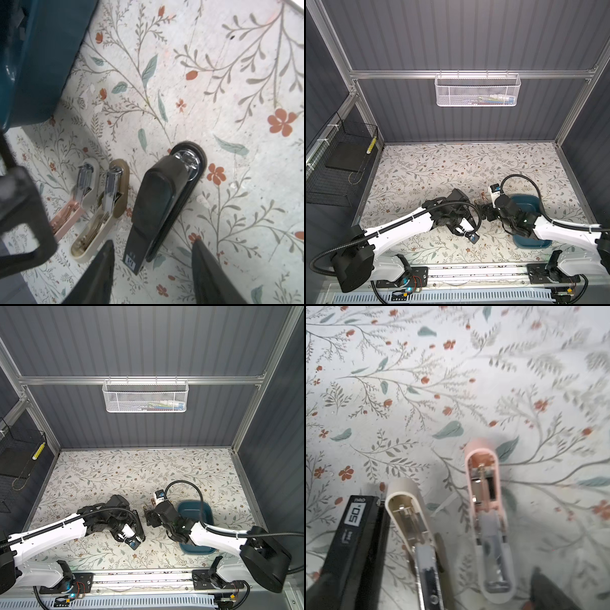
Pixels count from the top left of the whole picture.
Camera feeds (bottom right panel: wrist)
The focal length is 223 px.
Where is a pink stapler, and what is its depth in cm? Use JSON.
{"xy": [489, 521], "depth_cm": 16.9}
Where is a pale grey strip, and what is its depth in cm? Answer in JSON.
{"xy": [424, 560], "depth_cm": 17.1}
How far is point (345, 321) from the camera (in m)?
0.372
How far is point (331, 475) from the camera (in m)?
0.249
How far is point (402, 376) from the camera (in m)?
0.289
